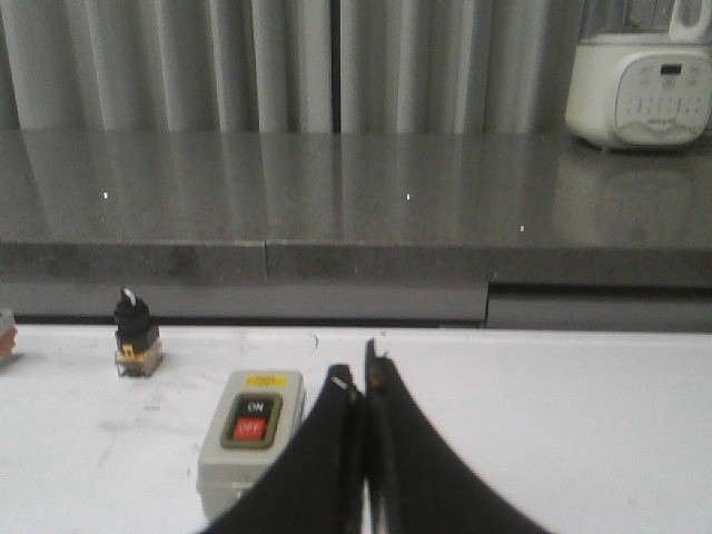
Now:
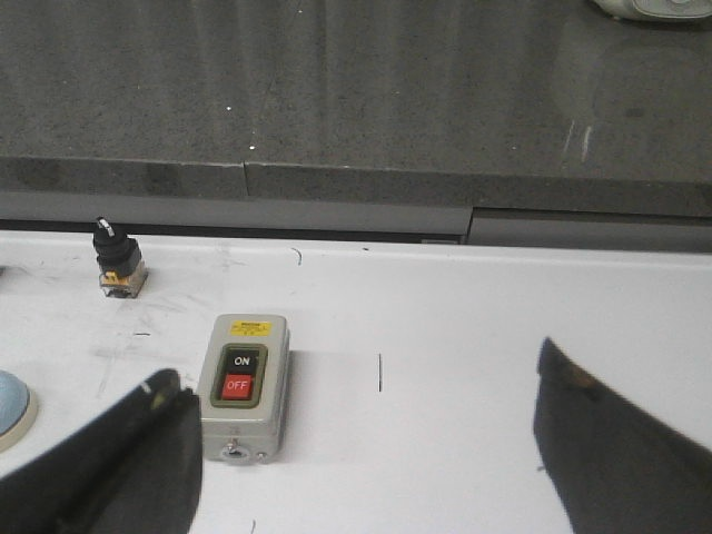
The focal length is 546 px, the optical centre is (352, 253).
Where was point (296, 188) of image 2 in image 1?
[314, 268]
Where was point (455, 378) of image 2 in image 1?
[487, 444]
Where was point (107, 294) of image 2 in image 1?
[121, 373]
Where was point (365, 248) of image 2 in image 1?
[382, 333]
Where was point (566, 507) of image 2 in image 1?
on the gripper
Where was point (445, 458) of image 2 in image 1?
hidden
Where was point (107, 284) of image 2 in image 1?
[122, 360]
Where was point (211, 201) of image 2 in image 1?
[231, 287]
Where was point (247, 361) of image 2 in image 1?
[261, 407]
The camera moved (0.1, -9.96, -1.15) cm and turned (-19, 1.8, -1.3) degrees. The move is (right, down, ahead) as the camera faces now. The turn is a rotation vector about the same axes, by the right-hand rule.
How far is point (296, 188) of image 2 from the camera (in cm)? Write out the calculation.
Same point in image 1: (314, 268)
Lens distortion: small
Without the rotation = (314, 268) rotated by (19, -1.8, 1.3) degrees = (296, 80)
Disparity in y = 80 - 188 = -108 px
Pixels from centre = 80 - 253 = -173 px
Depth = (focal length * move down - pixels from centre * move ahead) / disparity = (546 * (-9.96) - (-173) * (-1.15)) / (-108) = (-5438.16 - 198.95) / (-108) = -5637.11 / (-108) = 52.2 cm
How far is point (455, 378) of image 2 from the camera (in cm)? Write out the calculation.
Same point in image 1: (487, 444)
Lens distortion: small
Without the rotation = (487, 444) rotated by (19, -1.8, 1.3) degrees = (460, 258)
Disparity in y = 258 - 378 = -120 px
Pixels from centre = 258 - 253 = 5 px
Depth = (focal length * move down - pixels from centre * move ahead) / disparity = (546 * (-9.96) - 5 * (-1.15)) / (-120) = (-5438.16 - (-5.75)) / (-120) = -5432.41 / (-120) = 45.3 cm
